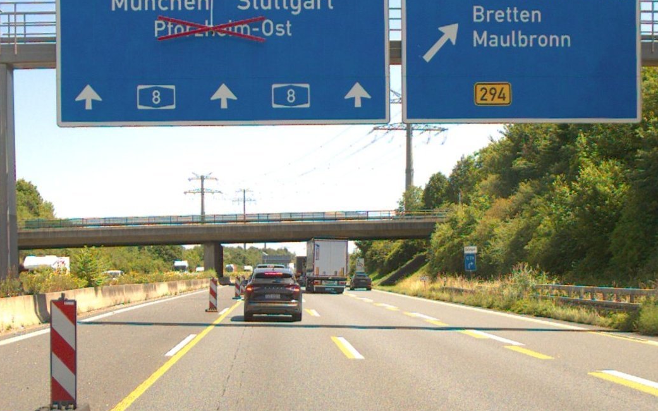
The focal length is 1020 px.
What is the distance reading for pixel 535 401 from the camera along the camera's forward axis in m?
12.5

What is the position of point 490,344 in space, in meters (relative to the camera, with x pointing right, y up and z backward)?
(3.51, -2.90, -22.28)

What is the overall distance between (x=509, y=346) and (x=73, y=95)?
13986mm

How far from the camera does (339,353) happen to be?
1911 centimetres

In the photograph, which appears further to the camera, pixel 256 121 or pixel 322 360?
pixel 256 121

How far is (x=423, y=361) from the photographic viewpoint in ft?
59.1

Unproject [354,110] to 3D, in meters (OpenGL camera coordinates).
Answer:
(0.71, 2.52, -28.82)

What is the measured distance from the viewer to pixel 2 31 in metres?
28.7

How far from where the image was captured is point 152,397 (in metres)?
12.2

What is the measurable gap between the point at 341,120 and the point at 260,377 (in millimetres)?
15003

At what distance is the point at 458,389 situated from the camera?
13708mm

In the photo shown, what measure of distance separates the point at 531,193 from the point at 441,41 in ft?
146

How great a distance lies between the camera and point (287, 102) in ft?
94.5

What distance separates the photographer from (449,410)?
11.4 meters

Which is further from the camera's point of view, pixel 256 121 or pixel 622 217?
pixel 622 217

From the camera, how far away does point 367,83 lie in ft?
94.8

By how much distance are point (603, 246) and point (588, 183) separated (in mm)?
3009

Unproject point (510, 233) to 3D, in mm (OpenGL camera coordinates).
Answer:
(11426, -1719, -64813)

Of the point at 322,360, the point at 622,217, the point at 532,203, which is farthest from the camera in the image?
the point at 532,203

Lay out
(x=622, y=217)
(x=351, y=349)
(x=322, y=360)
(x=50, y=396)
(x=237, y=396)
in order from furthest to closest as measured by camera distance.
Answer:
1. (x=622, y=217)
2. (x=351, y=349)
3. (x=322, y=360)
4. (x=237, y=396)
5. (x=50, y=396)

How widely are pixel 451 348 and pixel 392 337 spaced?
3.29 m

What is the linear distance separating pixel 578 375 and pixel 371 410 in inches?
224

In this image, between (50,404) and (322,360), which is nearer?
(50,404)
